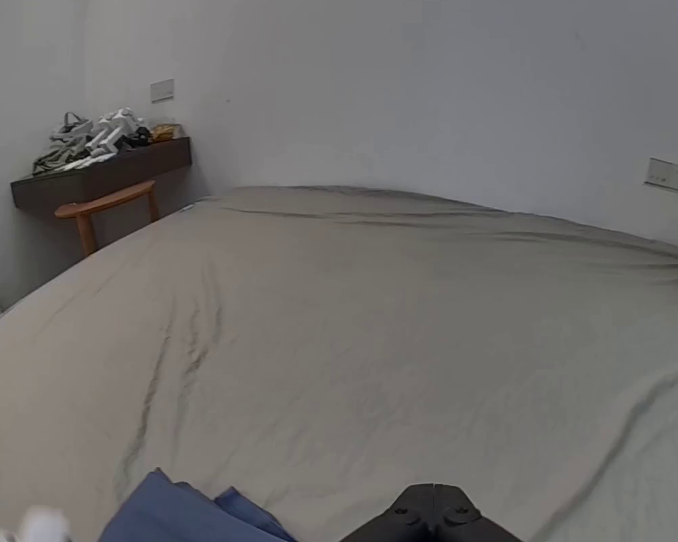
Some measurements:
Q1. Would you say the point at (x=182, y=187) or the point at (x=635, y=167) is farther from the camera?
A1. the point at (x=182, y=187)

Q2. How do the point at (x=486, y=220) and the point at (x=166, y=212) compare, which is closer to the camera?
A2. the point at (x=486, y=220)

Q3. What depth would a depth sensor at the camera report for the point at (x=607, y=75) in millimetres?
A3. 946mm

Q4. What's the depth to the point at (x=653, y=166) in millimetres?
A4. 973mm

